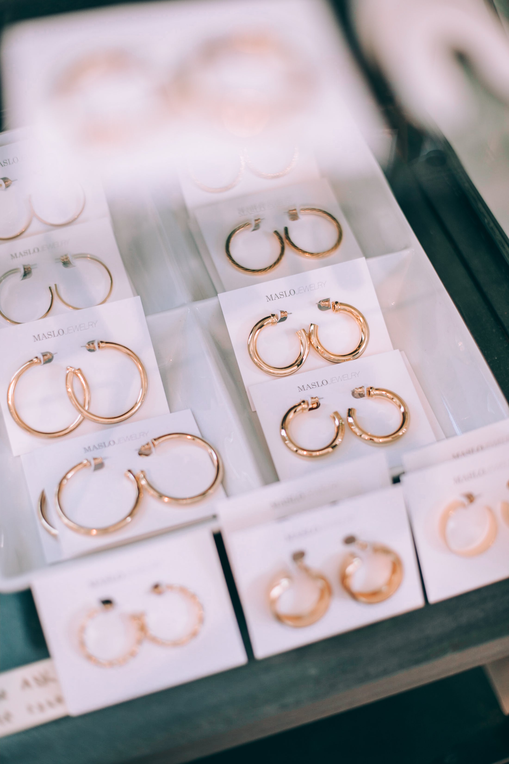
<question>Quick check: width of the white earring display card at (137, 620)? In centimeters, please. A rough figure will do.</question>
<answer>Around 7 cm</answer>
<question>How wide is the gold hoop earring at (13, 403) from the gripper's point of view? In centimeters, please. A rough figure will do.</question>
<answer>Around 4 cm</answer>
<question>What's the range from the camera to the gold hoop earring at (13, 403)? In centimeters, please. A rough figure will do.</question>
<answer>Around 37 cm</answer>
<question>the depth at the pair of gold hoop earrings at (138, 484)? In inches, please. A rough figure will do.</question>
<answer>Around 14 in</answer>
